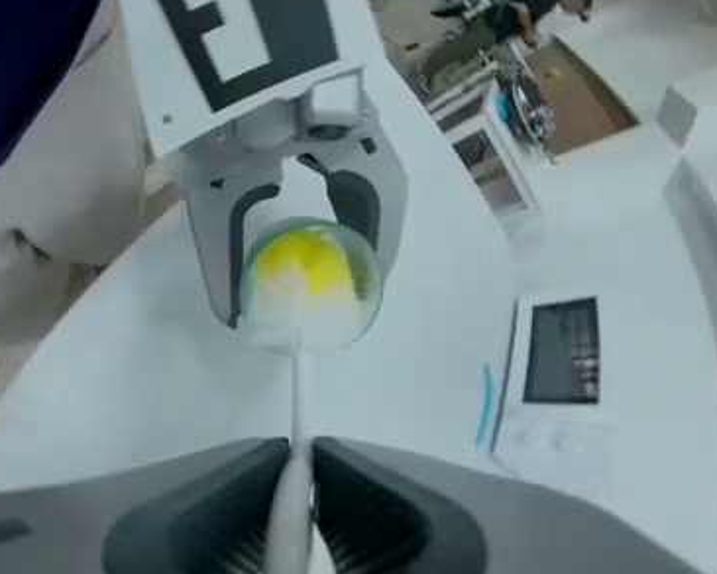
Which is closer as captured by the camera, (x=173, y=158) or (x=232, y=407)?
(x=173, y=158)

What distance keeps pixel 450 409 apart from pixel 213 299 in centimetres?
48.7

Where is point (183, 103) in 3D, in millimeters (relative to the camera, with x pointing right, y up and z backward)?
(-56, 63, -78)

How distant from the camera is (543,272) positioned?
1333mm

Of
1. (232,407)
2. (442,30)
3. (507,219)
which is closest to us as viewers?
(232,407)

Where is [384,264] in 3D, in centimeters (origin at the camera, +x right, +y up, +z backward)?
(1.6, 1.4, -19.0)

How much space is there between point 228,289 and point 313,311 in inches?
1.95

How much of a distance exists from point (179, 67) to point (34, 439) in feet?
0.96

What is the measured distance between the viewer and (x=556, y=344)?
628mm

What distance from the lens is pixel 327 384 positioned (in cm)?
34.4

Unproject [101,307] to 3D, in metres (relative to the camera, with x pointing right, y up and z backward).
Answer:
(-0.220, -0.018, -0.196)

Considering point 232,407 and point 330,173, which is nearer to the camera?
point 330,173

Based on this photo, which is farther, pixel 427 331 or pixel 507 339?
pixel 507 339

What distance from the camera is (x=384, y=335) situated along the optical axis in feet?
1.39

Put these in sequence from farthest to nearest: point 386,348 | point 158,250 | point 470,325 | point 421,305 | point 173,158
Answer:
point 470,325 > point 421,305 > point 386,348 > point 158,250 > point 173,158

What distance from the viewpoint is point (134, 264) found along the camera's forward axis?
0.724 ft

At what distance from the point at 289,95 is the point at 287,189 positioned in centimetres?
26.6

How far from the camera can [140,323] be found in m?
0.22

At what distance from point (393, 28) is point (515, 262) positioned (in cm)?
314.7

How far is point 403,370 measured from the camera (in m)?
0.44

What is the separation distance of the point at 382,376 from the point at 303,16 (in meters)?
0.40

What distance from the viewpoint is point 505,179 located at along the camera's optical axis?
1.83m

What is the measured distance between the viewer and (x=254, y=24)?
73mm
